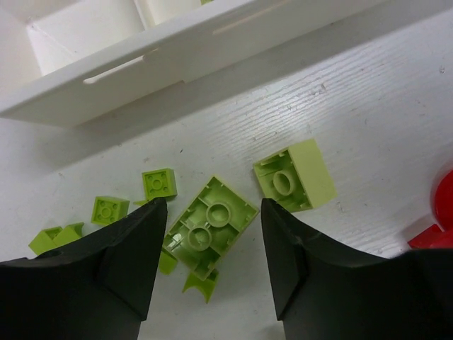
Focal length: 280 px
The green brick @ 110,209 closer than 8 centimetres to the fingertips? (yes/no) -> Yes.
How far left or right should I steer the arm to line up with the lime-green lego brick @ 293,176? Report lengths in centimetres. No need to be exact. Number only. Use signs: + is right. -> 4
